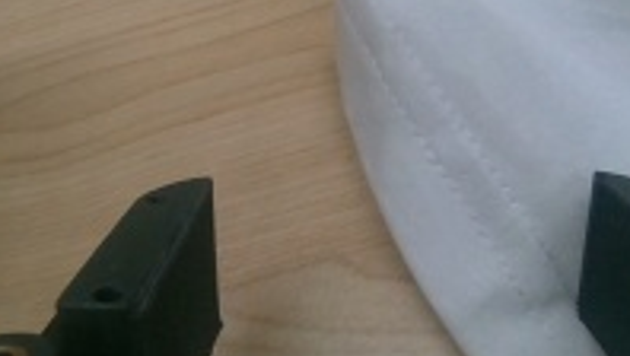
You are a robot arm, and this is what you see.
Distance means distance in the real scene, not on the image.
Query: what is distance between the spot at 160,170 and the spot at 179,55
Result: Around 2.8 cm.
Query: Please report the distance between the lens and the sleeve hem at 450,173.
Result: Around 10.5 cm.
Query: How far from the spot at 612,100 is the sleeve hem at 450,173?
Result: Around 2.8 cm.
